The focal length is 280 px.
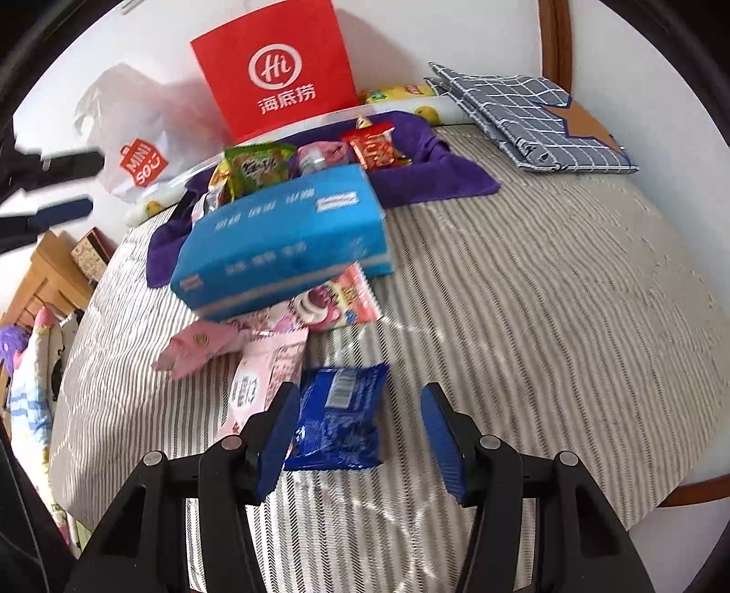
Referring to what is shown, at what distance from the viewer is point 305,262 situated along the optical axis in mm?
175

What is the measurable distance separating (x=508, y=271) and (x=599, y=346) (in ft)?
0.289

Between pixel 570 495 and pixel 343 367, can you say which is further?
pixel 343 367

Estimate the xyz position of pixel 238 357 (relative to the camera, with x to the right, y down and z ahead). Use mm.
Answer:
(-87, 29, 187)

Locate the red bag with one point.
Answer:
(278, 69)

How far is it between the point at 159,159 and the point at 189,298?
0.382 m

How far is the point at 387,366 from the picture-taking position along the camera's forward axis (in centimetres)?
15.5

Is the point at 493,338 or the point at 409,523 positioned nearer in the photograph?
the point at 409,523

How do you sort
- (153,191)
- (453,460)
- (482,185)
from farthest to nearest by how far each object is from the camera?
1. (153,191)
2. (482,185)
3. (453,460)

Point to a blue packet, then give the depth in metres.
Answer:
(342, 415), 0.135 metres

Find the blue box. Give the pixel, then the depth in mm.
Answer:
(283, 237), 162 mm

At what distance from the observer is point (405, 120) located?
0.318 meters

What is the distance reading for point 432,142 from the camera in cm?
24.2

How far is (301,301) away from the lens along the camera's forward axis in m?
0.174

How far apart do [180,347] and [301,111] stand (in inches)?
16.37

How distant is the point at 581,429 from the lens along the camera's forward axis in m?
0.116

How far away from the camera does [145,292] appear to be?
0.887 ft

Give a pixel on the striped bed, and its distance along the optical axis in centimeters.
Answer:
(548, 283), 17.1 centimeters

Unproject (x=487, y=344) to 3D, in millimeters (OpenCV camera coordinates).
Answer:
(77, 16, 158)

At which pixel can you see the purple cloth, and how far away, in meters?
[438, 178], 0.228 meters

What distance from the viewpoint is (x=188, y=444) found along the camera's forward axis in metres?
0.156

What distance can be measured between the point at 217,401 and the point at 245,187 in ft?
0.639
